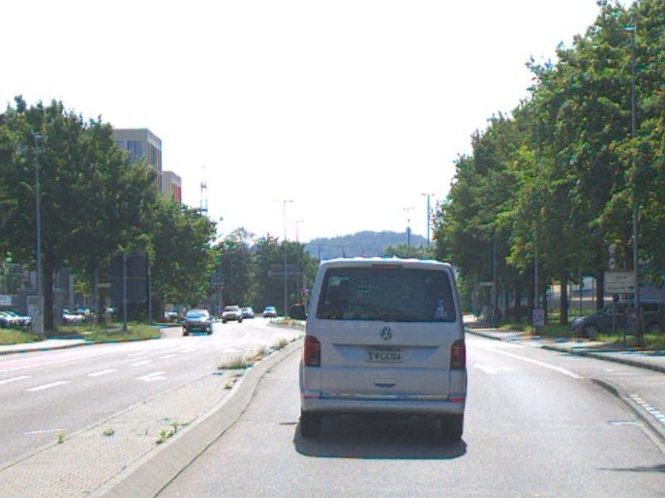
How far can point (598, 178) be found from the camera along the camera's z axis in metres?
57.1

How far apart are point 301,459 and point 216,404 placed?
225 inches

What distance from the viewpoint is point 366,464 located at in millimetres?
14795

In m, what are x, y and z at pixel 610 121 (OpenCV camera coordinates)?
(9.89, -4.34, 55.58)

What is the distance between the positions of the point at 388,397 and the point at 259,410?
6.06m

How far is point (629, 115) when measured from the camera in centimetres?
5565

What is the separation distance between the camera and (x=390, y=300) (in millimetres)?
16419

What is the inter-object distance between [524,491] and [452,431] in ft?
12.5

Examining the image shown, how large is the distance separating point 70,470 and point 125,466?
1.56 ft

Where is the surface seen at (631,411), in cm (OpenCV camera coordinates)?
(448, 232, 2324)

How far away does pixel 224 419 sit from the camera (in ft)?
62.1

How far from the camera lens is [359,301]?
53.7ft

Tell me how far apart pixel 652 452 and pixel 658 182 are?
32.3 meters

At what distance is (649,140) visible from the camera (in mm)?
49027

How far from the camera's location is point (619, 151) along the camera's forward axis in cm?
5119

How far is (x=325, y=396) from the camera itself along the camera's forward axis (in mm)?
16250

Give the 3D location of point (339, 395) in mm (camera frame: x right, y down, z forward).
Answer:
(76, 1447, 16209)
